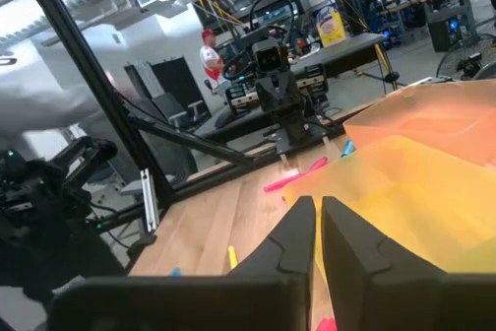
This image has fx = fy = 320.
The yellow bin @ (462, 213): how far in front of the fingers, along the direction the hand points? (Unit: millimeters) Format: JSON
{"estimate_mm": 217}
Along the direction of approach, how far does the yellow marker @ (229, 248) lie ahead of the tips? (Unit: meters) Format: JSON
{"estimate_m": 0.308}
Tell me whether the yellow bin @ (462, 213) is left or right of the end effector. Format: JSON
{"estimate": "right"}
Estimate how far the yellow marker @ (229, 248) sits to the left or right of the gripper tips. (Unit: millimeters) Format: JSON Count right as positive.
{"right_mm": -100}
